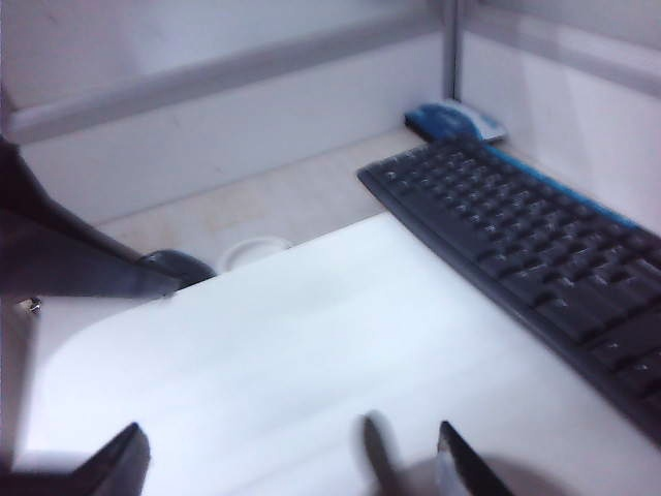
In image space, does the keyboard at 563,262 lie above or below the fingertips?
Above
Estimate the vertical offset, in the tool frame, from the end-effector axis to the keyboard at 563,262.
0.111 metres down
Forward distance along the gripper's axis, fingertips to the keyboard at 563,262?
About 0.233 metres
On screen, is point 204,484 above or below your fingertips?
Below
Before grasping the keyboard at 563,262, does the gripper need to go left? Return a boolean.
False
